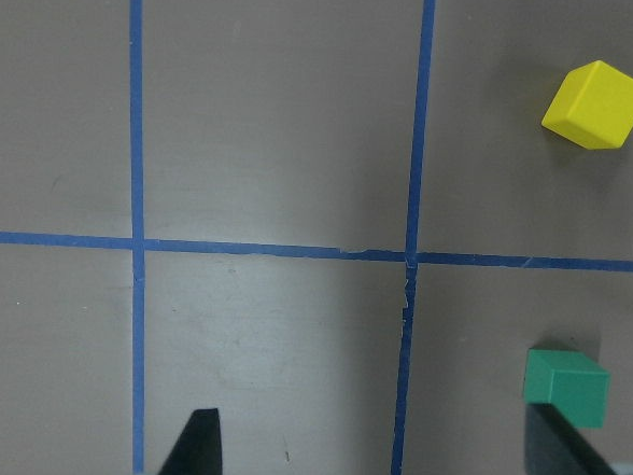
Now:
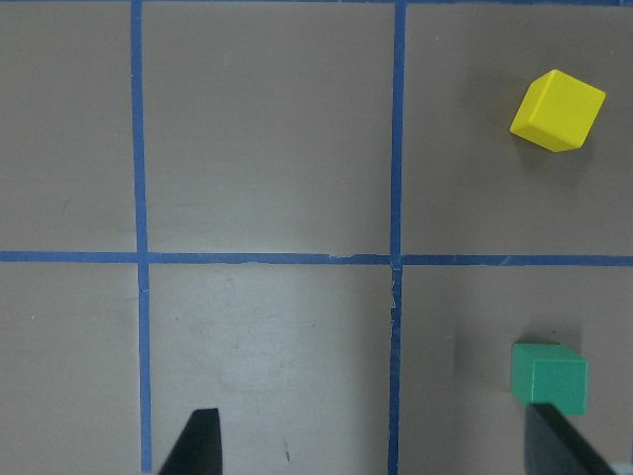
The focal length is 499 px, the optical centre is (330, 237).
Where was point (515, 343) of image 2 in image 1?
[531, 348]
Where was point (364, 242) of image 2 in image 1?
[378, 237]
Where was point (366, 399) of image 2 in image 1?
[372, 400]
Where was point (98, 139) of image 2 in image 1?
[92, 113]
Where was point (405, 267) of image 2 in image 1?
[420, 265]
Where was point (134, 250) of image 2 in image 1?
[129, 236]
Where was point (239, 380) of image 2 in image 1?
[239, 377]
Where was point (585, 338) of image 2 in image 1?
[603, 346]
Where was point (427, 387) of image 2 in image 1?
[436, 390]
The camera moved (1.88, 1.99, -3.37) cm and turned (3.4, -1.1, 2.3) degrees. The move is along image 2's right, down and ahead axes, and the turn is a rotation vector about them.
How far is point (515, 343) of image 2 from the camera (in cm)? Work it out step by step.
Same point in image 1: (531, 348)
Lens distortion: small
Without the rotation = (531, 348) rotated by (-3.4, 1.1, -2.3) degrees = (550, 372)
Parallax in x = 550 - 515 = 35 px
Pixels from centre = 550 - 330 = 220 px
Depth = (focal length * move right - pixels from centre * move ahead) / parallax = (499 * 1.88 - 220 * (-3.37)) / 35 = (938.12 - (-741.4)) / 35 = 1679.52 / 35 = 48.0 cm
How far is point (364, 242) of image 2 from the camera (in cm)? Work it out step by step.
Same point in image 1: (378, 237)
Lens distortion: small
Without the rotation = (378, 237) rotated by (-3.4, 1.1, -2.3) degrees = (388, 265)
Parallax in x = 388 - 364 = 24 px
Pixels from centre = 388 - 330 = 58 px
Depth = (focal length * move right - pixels from centre * move ahead) / parallax = (499 * 1.88 - 58 * (-3.37)) / 24 = (938.12 - (-195.46)) / 24 = 1133.58 / 24 = 47.2 cm
